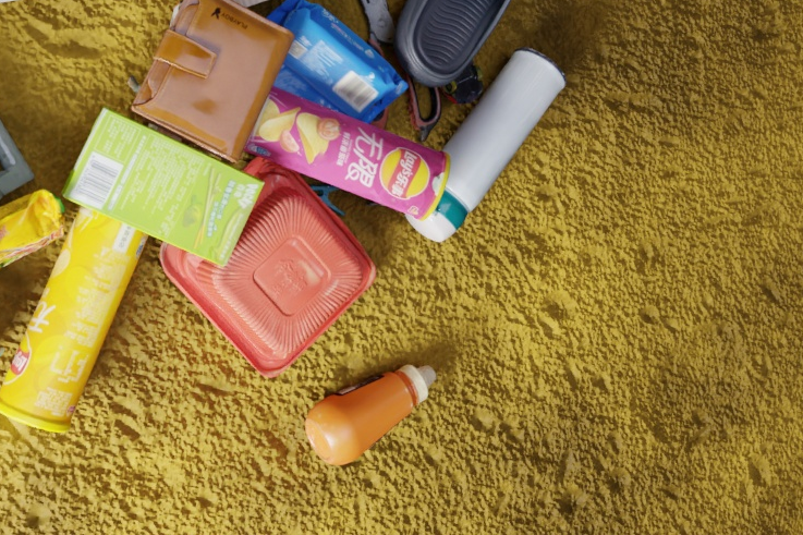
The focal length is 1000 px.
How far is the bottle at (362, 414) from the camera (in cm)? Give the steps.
Opposite edges: (319, 458), (426, 365)
True size parallel to the image plane ≈ 14.5 cm
Size in pixels = sqrt((426 - 319)^2 + (458 - 365)^2) = 142 px
Depth = focal length * true size / size in pixels = 1000 * 14.5 / 142 = 102.1 cm
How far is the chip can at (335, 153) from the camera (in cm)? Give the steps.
Opposite edges: (258, 118), (444, 191)
True size parallel to the image plane ≈ 19.1 cm
Size in pixels = sqrt((444 - 258)^2 + (191 - 118)^2) = 200 px
Depth = focal length * true size / size in pixels = 1000 * 19.1 / 200 = 95.5 cm
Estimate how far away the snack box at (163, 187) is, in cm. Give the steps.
Opposite edges: (81, 150), (245, 225)
True size parallel to the image plane ≈ 15.8 cm
Size in pixels = sqrt((245 - 81)^2 + (225 - 150)^2) = 180 px
Depth = focal length * true size / size in pixels = 1000 * 15.8 / 180 = 87.8 cm
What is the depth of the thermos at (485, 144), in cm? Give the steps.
Opposite edges: (546, 58), (418, 233)
True size parallel to the image plane ≈ 23.0 cm
Size in pixels = sqrt((546 - 418)^2 + (233 - 58)^2) = 217 px
Depth = focal length * true size / size in pixels = 1000 * 23.0 / 217 = 106.0 cm
